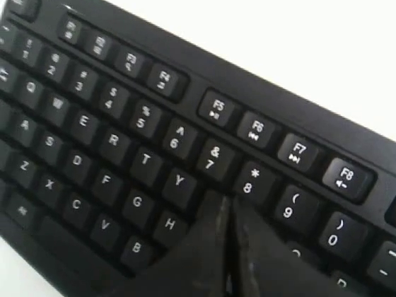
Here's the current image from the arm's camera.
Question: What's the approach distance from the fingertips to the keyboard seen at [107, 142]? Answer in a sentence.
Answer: Depth-wise, along the approach, the keyboard seen at [107, 142] lies in front of the fingers by 57 mm.

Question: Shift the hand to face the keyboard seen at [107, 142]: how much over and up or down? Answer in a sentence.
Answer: The gripper is lined up with the keyboard seen at [107, 142] once it moves 58 mm left and 14 mm up.

